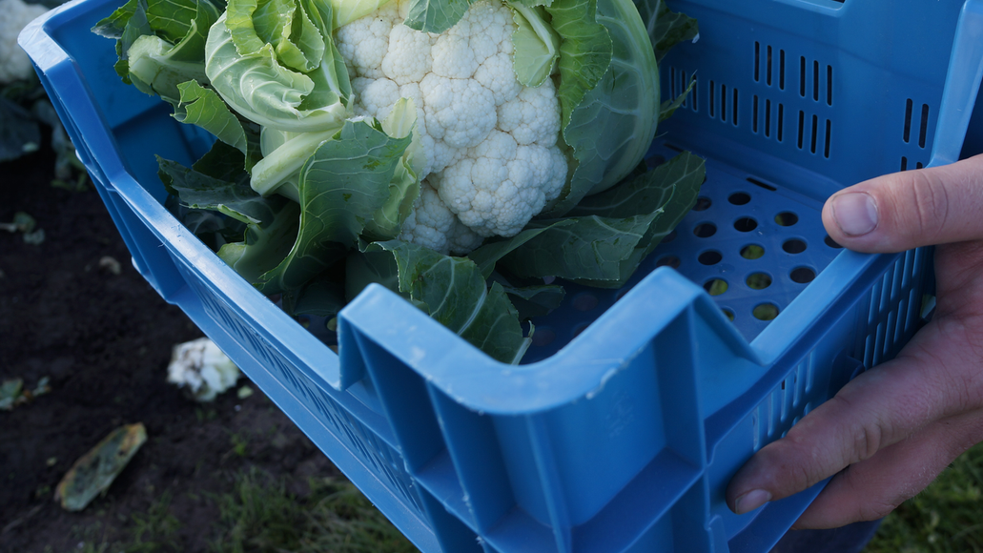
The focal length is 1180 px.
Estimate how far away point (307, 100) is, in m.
0.666
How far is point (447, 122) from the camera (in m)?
0.700
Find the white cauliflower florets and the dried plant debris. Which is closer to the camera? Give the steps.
White cauliflower florets: pixel (462, 118), depth ≈ 70.2 cm
Dried plant debris: pixel (100, 466), depth ≈ 107.4 cm
Compare the depths: 70.2 < 107.4
Answer: white cauliflower florets
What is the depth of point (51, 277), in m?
1.292
